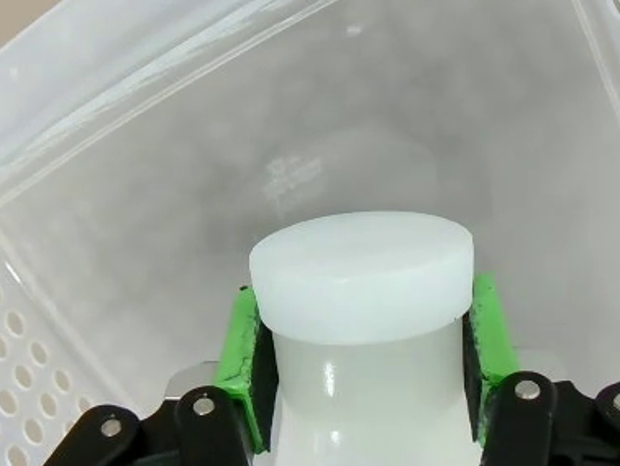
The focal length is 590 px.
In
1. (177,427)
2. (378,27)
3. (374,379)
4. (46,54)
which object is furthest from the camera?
(378,27)

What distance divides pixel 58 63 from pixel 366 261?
7.1cm

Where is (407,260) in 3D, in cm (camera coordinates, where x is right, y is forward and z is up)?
(2.0, 12.0, -0.6)

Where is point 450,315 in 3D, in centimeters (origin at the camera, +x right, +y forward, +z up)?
(3.0, 12.3, -1.8)

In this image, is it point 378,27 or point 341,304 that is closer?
point 341,304

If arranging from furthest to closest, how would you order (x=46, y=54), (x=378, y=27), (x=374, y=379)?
(x=378, y=27) > (x=374, y=379) > (x=46, y=54)

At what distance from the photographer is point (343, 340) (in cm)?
11.9

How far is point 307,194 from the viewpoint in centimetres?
16.5

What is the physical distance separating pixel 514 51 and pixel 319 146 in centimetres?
5.9

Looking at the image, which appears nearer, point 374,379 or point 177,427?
point 177,427

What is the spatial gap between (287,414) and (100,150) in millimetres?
89

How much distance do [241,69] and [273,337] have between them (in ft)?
0.226

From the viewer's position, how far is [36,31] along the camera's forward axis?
0.077 meters

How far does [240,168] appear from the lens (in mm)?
163

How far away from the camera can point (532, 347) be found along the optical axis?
0.609ft

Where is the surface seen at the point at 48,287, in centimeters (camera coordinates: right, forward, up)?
(-8.5, 18.0, -1.9)

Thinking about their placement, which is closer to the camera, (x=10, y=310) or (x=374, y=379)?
(x=374, y=379)

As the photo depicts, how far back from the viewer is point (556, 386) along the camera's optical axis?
10.5 cm

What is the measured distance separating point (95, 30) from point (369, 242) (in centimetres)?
7.6

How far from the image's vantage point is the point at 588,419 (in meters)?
0.096

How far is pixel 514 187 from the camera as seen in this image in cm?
16.3

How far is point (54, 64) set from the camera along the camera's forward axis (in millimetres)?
79
